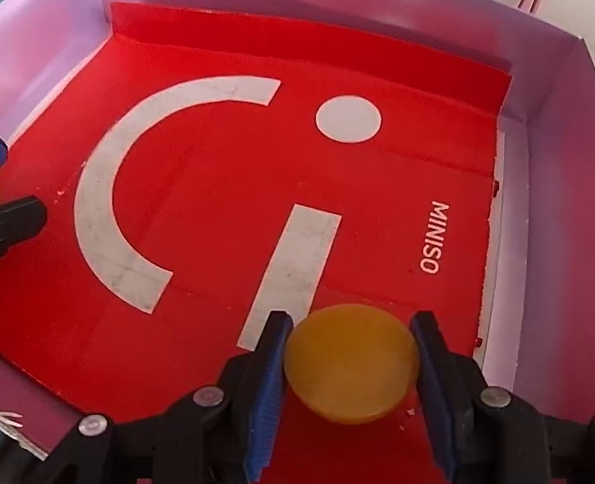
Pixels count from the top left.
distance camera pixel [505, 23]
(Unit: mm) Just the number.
150

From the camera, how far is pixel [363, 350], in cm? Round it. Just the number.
10

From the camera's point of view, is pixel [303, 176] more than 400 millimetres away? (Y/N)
N

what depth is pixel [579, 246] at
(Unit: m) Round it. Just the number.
0.11

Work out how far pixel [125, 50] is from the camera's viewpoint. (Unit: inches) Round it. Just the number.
9

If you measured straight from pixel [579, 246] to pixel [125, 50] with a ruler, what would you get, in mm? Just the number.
267

